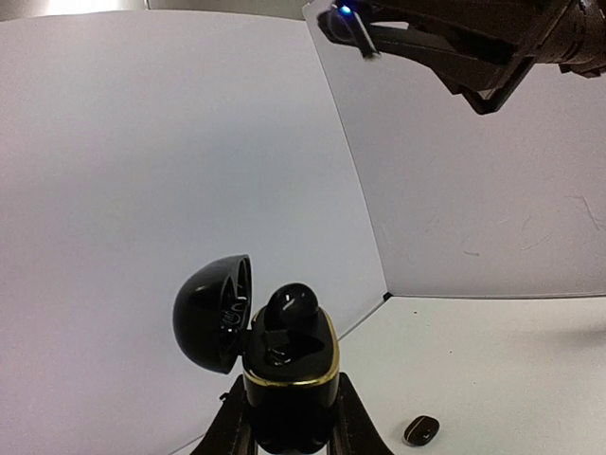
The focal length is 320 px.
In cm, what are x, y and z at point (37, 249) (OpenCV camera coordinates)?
(-42.1, 4.6, 41.1)

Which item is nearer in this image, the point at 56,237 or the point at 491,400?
the point at 491,400

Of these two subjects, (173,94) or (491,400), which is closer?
(491,400)

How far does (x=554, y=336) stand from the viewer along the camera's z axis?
0.458 m

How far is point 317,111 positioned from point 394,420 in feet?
2.503

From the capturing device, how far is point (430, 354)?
0.594 meters

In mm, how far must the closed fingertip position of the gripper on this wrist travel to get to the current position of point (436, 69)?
130

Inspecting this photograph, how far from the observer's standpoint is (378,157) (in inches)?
34.65

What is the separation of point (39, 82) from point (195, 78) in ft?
1.075

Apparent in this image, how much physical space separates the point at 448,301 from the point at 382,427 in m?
0.453

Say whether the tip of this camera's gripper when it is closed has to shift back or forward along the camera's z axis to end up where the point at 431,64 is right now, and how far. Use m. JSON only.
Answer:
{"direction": "forward", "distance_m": 0.017}

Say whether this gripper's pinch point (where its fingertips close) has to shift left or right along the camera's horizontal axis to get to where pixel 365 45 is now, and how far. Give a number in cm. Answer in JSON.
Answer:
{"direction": "right", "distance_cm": 2.3}

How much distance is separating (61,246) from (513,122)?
93.4cm

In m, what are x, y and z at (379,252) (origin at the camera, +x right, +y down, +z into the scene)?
(0.265, 0.096, 0.976)

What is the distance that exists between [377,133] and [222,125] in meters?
0.437

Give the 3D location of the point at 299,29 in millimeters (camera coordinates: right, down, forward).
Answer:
(17, -575, 850)

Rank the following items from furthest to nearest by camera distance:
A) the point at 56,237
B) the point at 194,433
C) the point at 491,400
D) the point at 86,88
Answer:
the point at 194,433
the point at 86,88
the point at 56,237
the point at 491,400

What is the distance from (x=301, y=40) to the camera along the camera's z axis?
85.2 cm

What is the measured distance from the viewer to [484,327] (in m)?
0.601

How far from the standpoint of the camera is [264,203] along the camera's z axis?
0.715m

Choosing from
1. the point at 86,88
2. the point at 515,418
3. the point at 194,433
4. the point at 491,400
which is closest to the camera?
the point at 515,418

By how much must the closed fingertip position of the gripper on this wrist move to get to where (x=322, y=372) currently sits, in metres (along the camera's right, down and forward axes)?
(0.007, -0.018, -0.023)

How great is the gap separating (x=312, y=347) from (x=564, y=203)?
0.772 m

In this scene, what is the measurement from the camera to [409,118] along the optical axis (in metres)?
0.774

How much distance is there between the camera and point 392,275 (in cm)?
96.1

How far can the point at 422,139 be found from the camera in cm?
76.8

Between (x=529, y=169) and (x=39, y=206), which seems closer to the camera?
(x=39, y=206)
